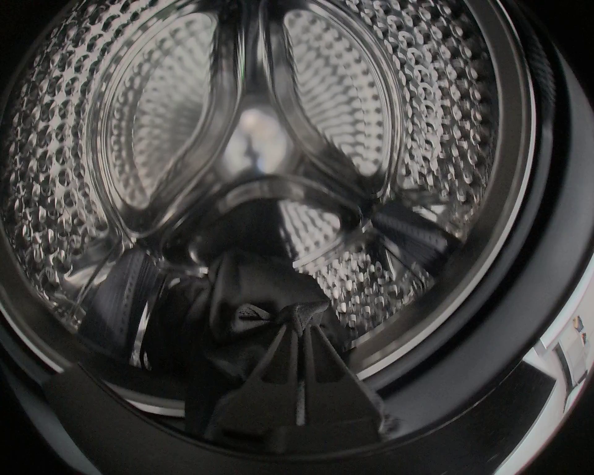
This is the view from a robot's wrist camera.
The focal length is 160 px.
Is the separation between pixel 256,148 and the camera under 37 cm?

Yes

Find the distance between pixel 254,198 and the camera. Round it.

22 cm

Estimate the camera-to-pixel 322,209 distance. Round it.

28 cm

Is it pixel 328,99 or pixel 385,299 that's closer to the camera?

Pixel 328,99

